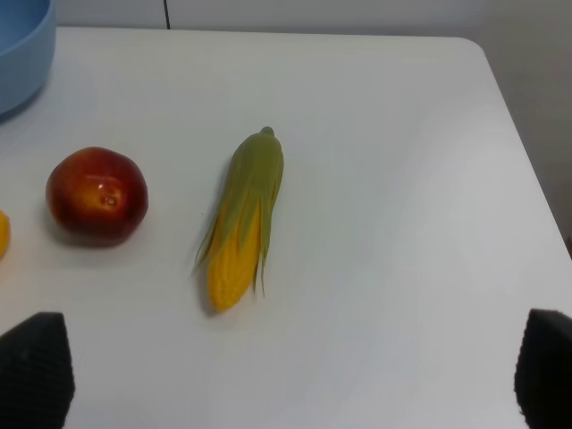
How long is a straight line from the fingertips to the corn in centimetres? Digits only.
32.5

Is the gripper going to be short of the apple even after moving 50 centimetres in the direction it points? (yes/no)
No

To get my fingers lined up with the apple, which way and how far do I move sideways in centimetres? Digits only. Use signs: + is left.
13.9

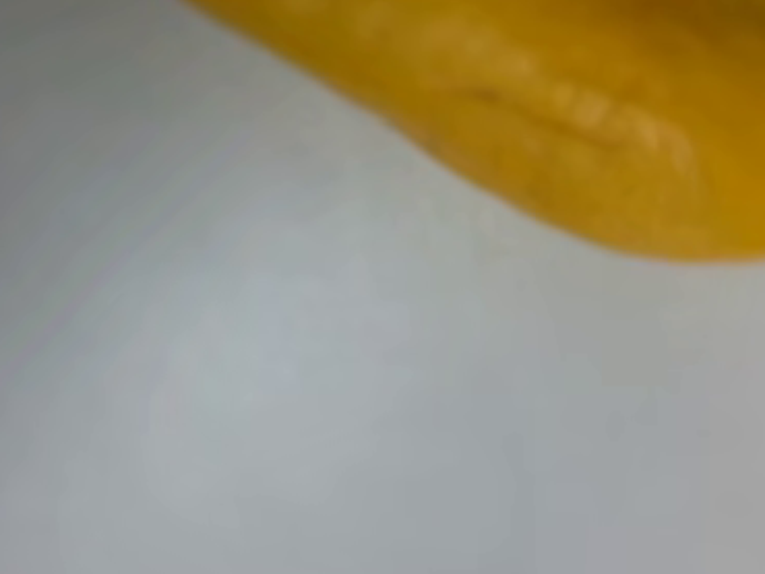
How long is a straight line from the fingertips to the mango in centimetres? Digits only.
7.5

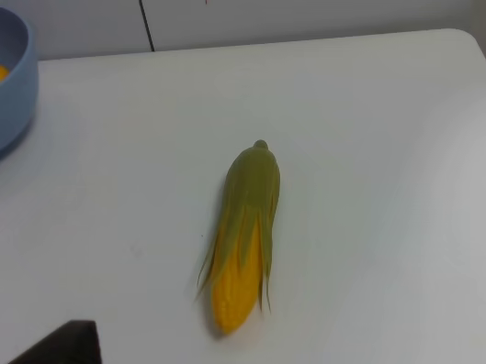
How long is a straight line from the fingertips to the corn cob in centimetres? Digits only.
32.8

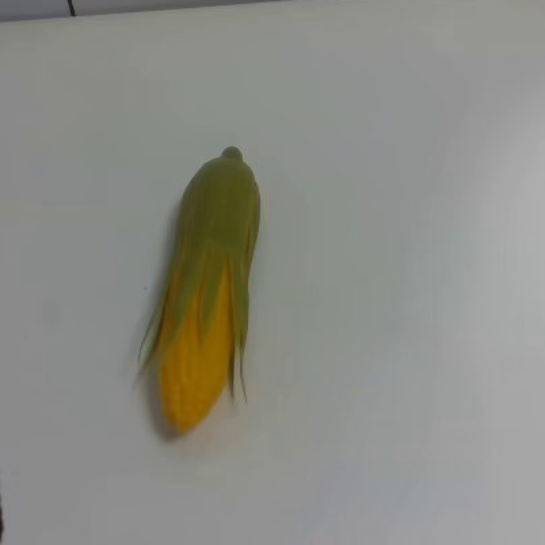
How long is a straight line from the fingertips to the corn in centimetres? Digits only.
32.7

